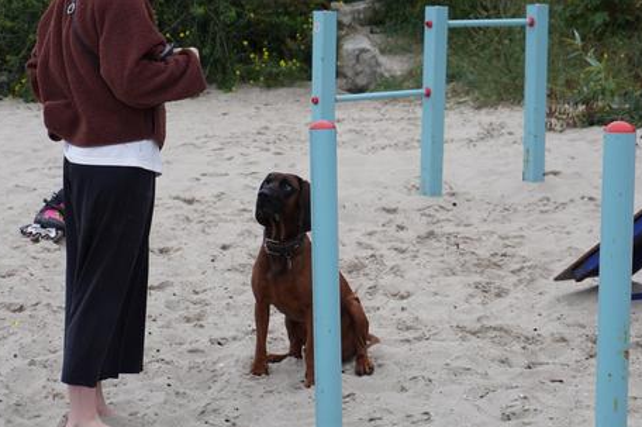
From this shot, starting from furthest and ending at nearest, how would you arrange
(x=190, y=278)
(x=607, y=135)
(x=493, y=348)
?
(x=190, y=278) → (x=493, y=348) → (x=607, y=135)

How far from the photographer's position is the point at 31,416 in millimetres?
3813

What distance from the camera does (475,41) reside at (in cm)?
1100

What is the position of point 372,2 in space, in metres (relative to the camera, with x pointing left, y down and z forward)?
(-0.57, -2.35, 12.14)

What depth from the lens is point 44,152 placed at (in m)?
8.28

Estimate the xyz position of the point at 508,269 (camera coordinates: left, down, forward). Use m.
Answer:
(-0.93, 0.28, 5.41)

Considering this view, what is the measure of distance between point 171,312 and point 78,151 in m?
1.75

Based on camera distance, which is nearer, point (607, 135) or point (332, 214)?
point (607, 135)

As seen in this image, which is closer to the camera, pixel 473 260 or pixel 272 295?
pixel 272 295

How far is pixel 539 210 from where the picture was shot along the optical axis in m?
6.45

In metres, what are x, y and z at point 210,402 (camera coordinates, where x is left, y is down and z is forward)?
(0.39, 0.67, 3.94)

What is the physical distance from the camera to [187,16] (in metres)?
11.4

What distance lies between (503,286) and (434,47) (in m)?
2.19

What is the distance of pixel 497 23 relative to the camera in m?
6.86

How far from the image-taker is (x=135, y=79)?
10.3 ft

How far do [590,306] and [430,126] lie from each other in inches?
92.4

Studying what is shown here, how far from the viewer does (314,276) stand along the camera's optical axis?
339 centimetres

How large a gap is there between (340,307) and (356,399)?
0.34 m

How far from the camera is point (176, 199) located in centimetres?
680

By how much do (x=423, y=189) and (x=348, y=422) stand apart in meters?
3.40

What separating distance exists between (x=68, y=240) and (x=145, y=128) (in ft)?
1.70

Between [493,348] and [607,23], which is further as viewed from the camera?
[607,23]

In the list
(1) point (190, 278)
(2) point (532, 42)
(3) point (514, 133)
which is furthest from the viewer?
(3) point (514, 133)
